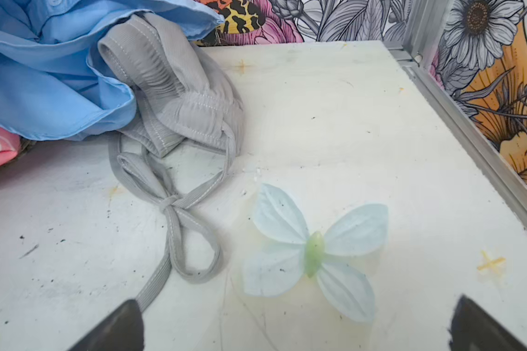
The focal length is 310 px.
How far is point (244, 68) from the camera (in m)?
0.376
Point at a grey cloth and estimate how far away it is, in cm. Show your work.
Location: (186, 95)
Opposite edges: (111, 164), (238, 151)
Apparent span = sqrt((238 - 111)**2 + (164 - 151)**2) = 128 px
Real span ~ 11.0 cm
Distance = focal length * real span / apparent span = 310 * 11.0 / 128 = 26.6 cm
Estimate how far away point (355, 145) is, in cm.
29.3
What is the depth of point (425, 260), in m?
0.217
